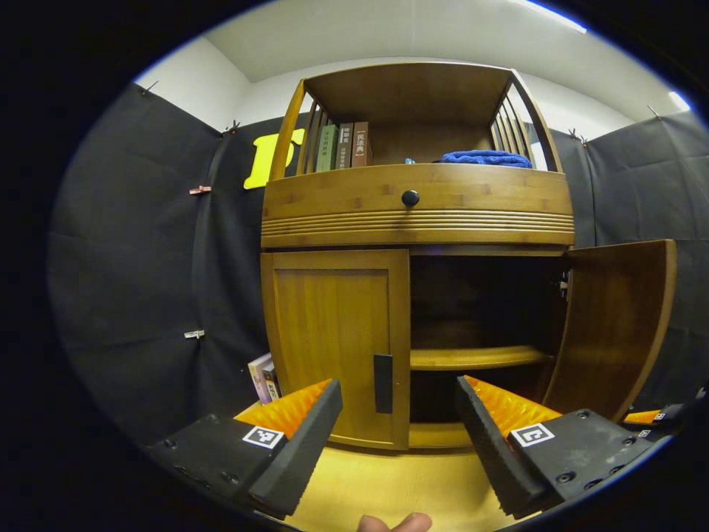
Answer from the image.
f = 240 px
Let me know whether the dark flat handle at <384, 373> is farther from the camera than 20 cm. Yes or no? Yes
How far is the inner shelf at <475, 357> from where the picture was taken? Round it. 37 cm
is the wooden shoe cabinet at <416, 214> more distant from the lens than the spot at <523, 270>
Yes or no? No
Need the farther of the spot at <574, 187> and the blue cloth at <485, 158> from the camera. The spot at <574, 187>
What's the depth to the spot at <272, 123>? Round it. 93 cm
